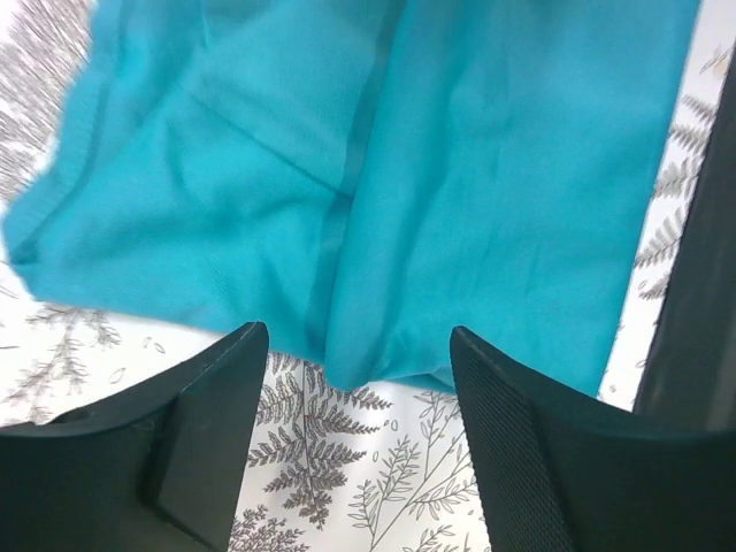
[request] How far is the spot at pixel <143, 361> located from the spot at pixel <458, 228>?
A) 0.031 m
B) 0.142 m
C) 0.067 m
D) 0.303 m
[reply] B
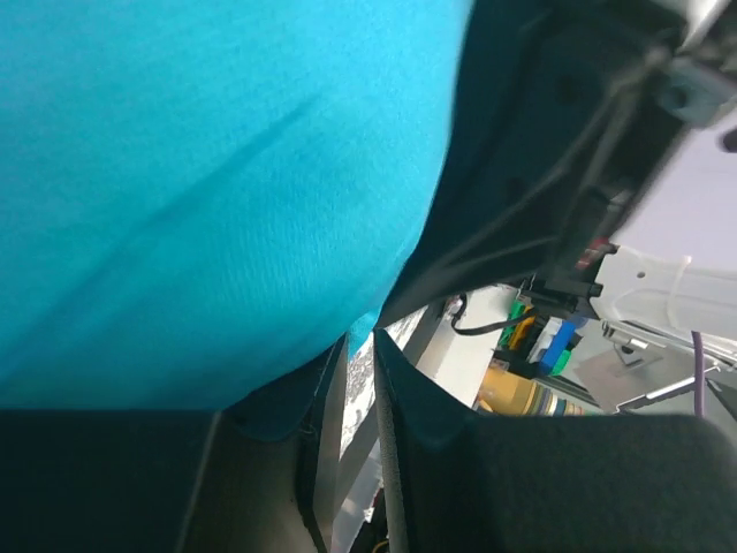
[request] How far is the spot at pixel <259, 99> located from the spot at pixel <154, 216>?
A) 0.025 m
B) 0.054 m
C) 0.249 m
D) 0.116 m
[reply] A
